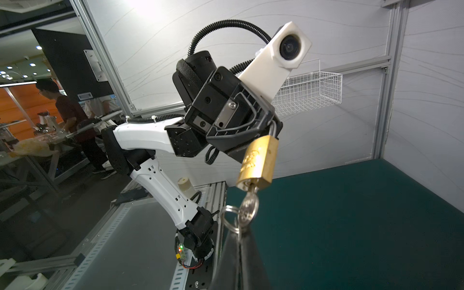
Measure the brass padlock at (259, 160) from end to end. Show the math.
Real size: about 2.7 cm
Opposite edges: (253, 184), (267, 135)
Size in the image = sqrt((267 - 253)^2 + (184 - 135)^2) = 51 px
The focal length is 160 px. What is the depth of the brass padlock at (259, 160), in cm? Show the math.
Distance from the camera = focal length * real size / size in the image = 160 * 2.7 / 51 = 8.5 cm
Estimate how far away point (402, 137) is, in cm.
63.3
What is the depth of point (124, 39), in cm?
57.7
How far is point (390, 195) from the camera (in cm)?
56.5
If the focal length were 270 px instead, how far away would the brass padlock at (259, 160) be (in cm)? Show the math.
Distance from the camera = focal length * real size / size in the image = 270 * 2.7 / 51 = 14.3 cm
